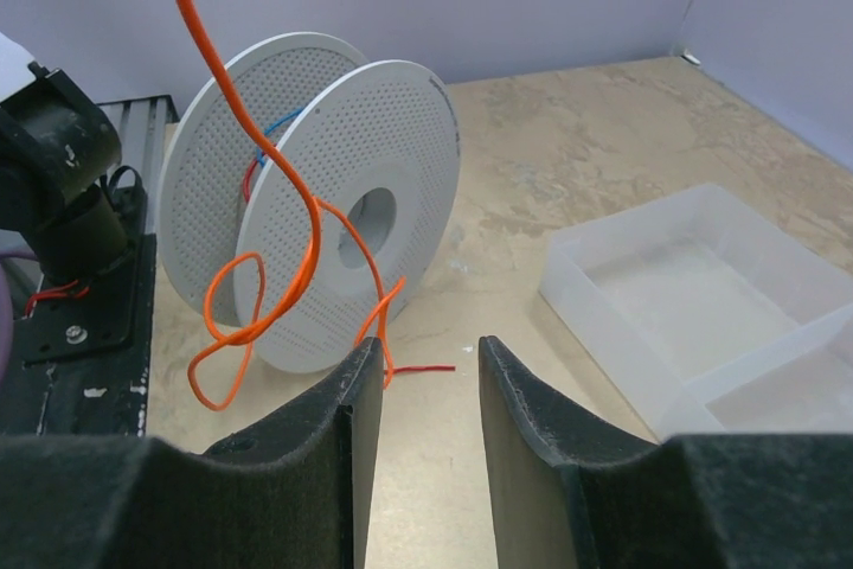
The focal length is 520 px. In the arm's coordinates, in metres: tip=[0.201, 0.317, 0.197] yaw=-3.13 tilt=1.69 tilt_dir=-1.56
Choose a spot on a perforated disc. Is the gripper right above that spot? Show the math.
Perforated disc: pixel (294, 64)
Where the gripper would land: (432, 563)
Error right in the picture ≈ -0.078 m
Error up in the picture ≈ 0.202 m
Picture right, in the arm's axes = (cos(yaw), sin(yaw)) = (cos(-3.13), sin(-3.13)) = (-1.000, -0.012)
Picture up, in the arm's axes = (-sin(yaw), cos(yaw)) = (0.012, -1.000)
Move = error right × picture right + error up × picture up = -0.078 × (-1.000, -0.012) + 0.202 × (0.012, -1.000) = (0.080, -0.201) m
Target = tip + move = (0.201, 0.317) + (0.080, -0.201) = (0.281, 0.116) m
Distance to move = √(0.080² + (-0.201)²) = 0.216 m
Lined up (within 0.02 m)? 0.216 ≥ 0.02, so no
